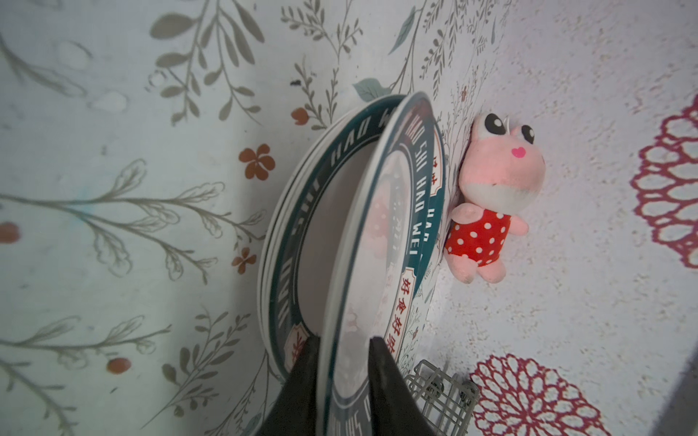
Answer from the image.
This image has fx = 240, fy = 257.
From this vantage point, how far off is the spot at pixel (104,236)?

8.0 cm

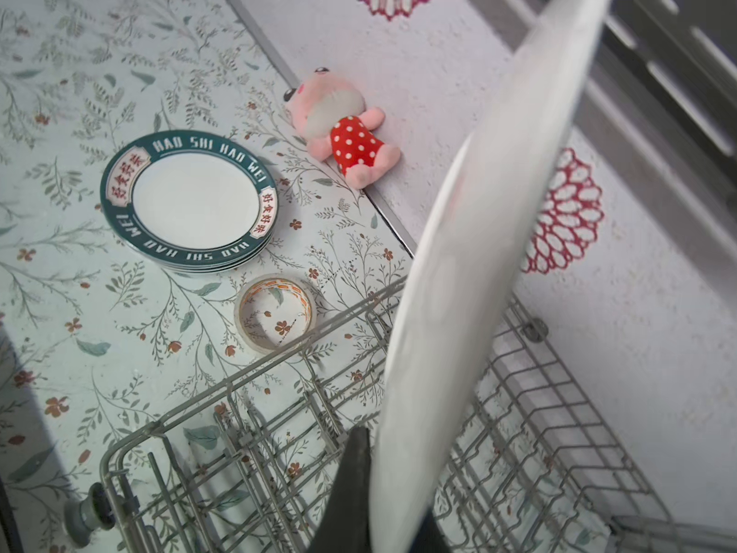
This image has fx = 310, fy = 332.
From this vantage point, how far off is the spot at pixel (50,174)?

35.5 cm

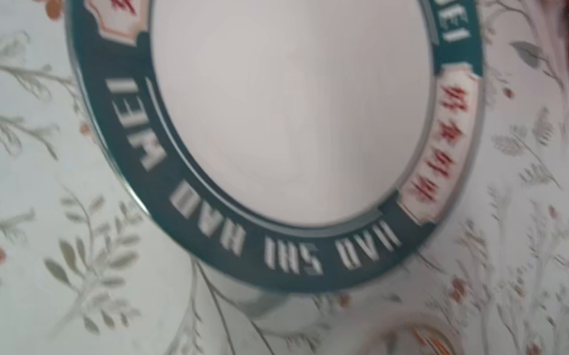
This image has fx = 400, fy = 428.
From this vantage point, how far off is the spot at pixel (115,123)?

13.7 cm

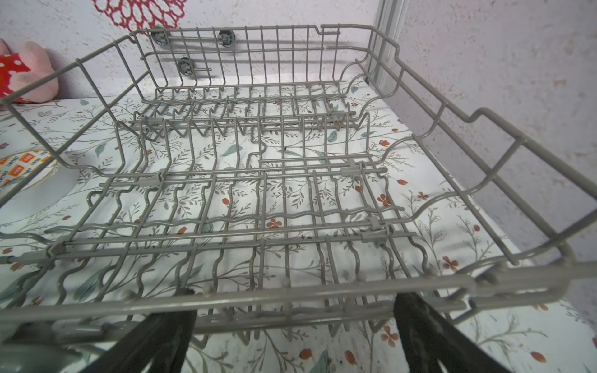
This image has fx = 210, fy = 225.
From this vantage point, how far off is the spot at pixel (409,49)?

39.8 cm

